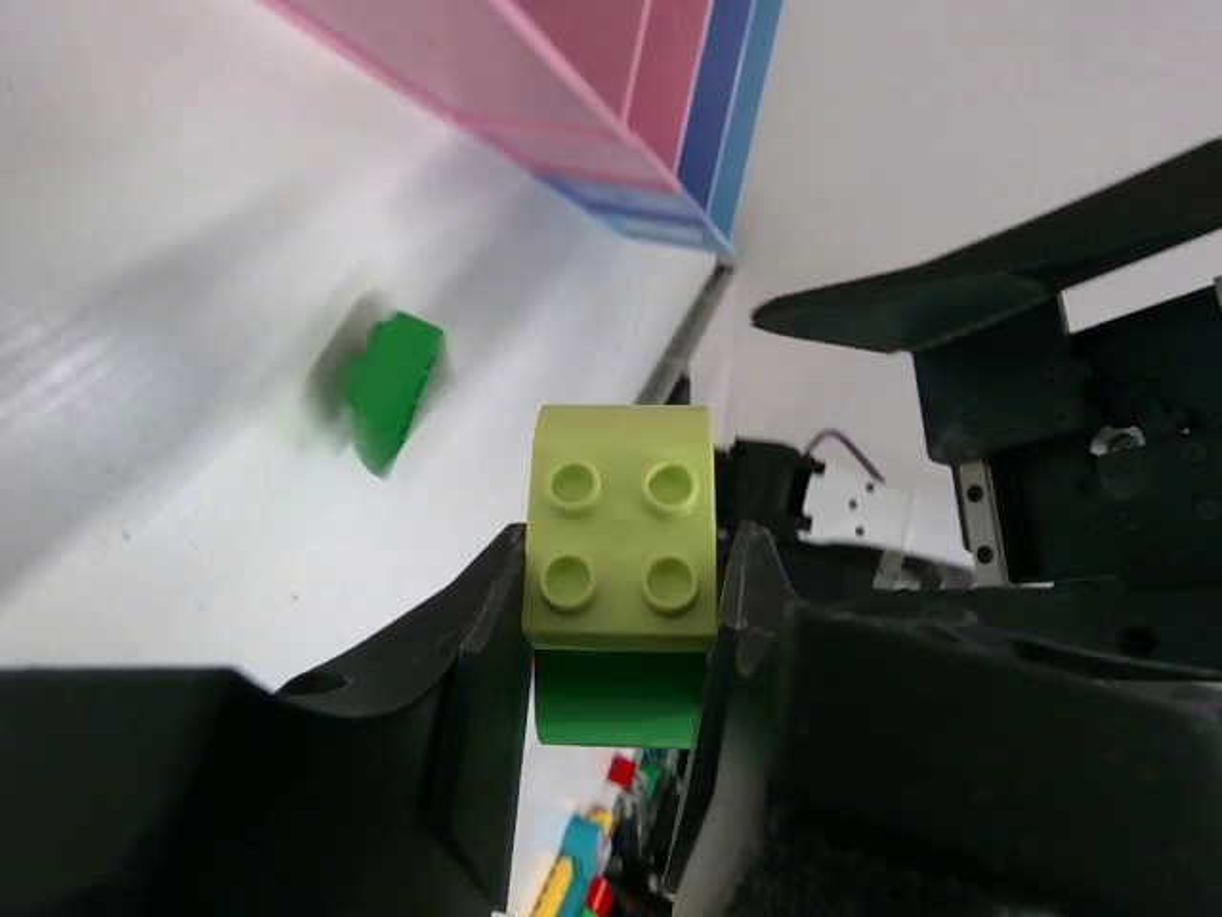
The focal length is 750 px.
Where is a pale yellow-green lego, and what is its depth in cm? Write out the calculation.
Location: (621, 524)
Endpoints: (619, 407), (619, 648)
Apparent span = 648 - 407 = 241 px
Actual span ~ 4.3 cm
Distance = focal length * actual span / apparent span = 750 * 4.3 / 241 = 13.4 cm
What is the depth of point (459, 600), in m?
0.105
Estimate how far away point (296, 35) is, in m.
0.212
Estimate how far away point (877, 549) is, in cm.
57.6
